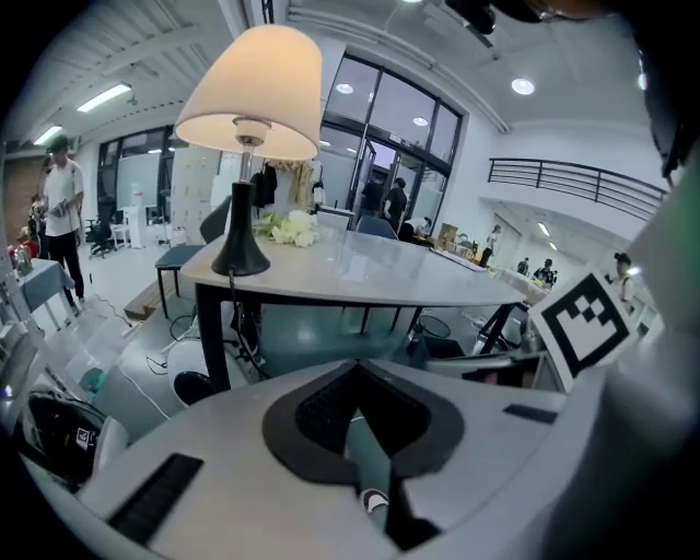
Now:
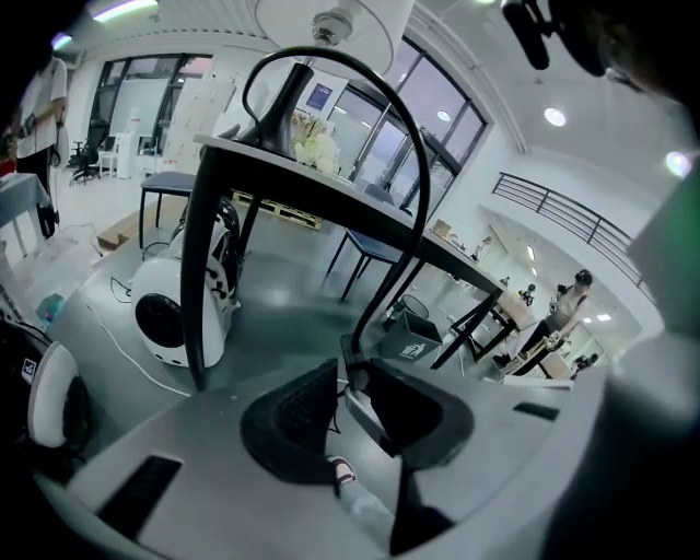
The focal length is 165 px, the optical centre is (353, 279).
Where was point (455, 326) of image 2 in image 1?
[483, 331]
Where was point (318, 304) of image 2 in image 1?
[340, 343]
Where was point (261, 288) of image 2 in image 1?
[284, 339]
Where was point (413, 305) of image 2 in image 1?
[433, 326]
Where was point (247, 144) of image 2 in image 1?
[221, 274]
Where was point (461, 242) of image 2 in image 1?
[471, 239]
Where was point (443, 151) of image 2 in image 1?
[429, 156]
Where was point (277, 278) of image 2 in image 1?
[296, 325]
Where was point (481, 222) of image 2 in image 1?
[486, 213]
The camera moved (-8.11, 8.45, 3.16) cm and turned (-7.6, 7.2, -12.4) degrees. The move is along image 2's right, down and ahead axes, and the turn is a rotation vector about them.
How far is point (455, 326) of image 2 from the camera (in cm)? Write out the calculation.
In image 1: (483, 331)
Lens distortion: too large to triangulate
Depth ≈ 168.3 cm
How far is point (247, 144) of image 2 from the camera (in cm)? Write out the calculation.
In image 1: (221, 274)
Lens distortion: too large to triangulate
Depth ≈ 14.4 cm
